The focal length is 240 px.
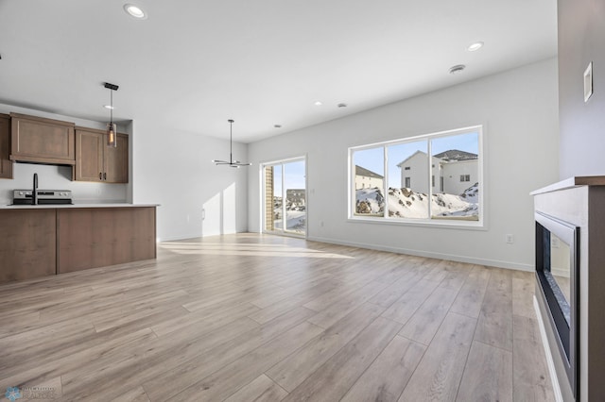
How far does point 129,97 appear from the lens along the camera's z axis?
4.22m

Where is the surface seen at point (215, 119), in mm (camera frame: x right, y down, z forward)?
(-1977, -1849, 5422)

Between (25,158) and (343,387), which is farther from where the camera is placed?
(25,158)

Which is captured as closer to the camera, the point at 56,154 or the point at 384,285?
the point at 384,285

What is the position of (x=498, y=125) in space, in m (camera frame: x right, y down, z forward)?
(2.80, -1.08, 3.42)

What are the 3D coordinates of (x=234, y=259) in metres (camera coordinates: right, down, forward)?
(-1.13, 0.98, 4.00)

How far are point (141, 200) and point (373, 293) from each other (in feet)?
18.0

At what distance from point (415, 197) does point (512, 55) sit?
2.31 metres

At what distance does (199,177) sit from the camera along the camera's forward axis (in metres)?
6.60

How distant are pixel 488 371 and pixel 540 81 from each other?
3676 mm

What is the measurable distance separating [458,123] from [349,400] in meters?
4.05

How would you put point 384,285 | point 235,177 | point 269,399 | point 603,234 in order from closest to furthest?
point 603,234 → point 269,399 → point 384,285 → point 235,177

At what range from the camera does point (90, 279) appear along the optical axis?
3025 millimetres

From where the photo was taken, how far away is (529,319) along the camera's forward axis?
1.96 meters

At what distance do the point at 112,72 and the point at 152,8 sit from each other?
1.69 metres

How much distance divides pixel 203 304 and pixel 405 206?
3.76 meters

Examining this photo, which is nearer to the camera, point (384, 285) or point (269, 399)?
point (269, 399)

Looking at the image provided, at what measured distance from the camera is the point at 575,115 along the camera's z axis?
166 cm

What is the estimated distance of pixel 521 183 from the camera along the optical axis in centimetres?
326

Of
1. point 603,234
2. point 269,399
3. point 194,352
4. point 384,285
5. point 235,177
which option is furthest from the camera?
point 235,177

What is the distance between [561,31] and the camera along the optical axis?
2.03 meters

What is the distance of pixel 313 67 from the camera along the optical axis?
3.30 metres

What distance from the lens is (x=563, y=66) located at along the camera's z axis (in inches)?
76.7
